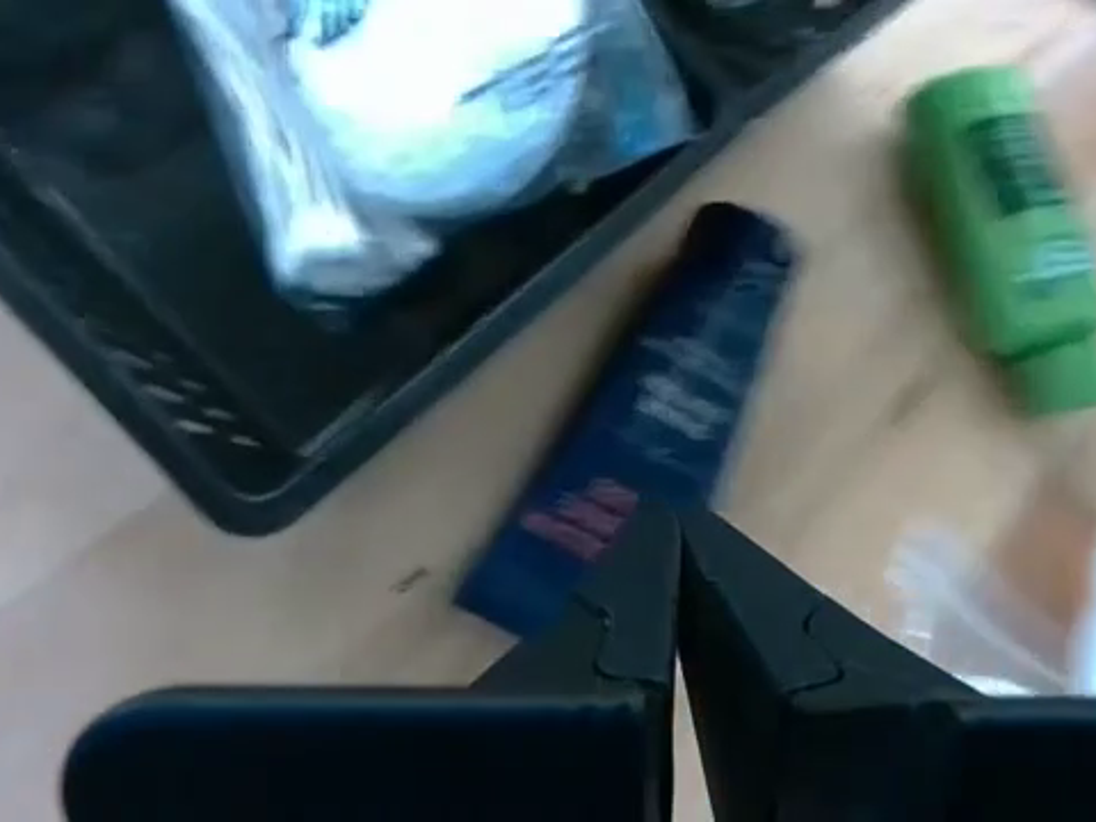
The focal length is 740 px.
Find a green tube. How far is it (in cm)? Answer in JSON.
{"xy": [985, 170], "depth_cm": 20.5}
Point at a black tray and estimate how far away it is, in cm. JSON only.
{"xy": [259, 398], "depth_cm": 15.6}
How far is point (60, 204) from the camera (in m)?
0.156
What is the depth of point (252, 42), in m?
0.141
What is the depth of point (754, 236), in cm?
18.4
